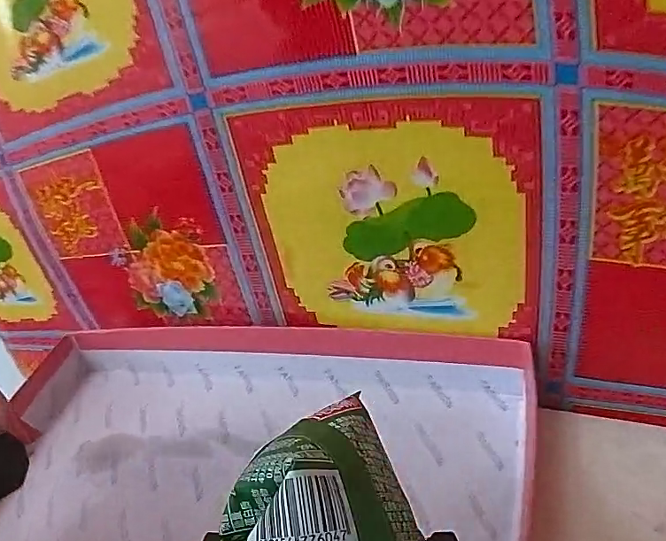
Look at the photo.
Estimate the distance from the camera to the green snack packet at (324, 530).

88 millimetres

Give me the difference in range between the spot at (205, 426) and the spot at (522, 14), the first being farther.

106 millimetres

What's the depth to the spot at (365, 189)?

224 millimetres

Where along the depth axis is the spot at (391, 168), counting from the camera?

215 millimetres

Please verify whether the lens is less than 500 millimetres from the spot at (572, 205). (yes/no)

yes

